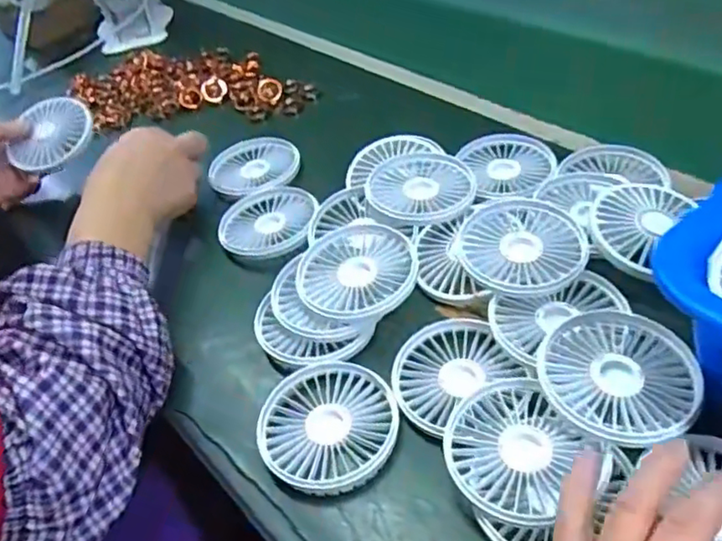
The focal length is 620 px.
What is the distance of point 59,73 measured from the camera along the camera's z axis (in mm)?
853

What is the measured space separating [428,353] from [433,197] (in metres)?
0.137

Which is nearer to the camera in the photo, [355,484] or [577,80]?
[355,484]

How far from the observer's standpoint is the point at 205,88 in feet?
2.431

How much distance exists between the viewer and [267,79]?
0.717 meters

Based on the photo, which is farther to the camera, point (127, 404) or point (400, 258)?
point (400, 258)

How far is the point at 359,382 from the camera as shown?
0.421 meters

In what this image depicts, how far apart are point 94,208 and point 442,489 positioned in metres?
0.332

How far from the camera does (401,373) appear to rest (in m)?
0.418

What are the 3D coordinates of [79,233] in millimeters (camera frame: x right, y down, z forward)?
(-211, -28, 466)

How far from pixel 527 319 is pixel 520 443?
9.2 centimetres

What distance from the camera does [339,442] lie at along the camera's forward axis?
392 mm

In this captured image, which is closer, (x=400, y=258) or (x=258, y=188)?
(x=400, y=258)

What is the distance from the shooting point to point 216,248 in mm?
540

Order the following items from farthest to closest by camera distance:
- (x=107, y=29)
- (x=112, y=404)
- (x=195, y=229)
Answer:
1. (x=107, y=29)
2. (x=195, y=229)
3. (x=112, y=404)

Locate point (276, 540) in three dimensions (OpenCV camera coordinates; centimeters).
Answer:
(-4.9, 15.7, 36.1)

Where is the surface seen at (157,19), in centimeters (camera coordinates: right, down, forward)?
(-30.7, -37.8, 93.6)

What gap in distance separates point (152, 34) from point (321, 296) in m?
0.659

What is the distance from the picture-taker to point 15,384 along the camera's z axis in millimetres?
342

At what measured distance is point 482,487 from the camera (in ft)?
1.115

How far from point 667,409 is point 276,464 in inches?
9.05

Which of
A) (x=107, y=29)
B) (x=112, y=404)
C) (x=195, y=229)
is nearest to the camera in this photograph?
(x=112, y=404)
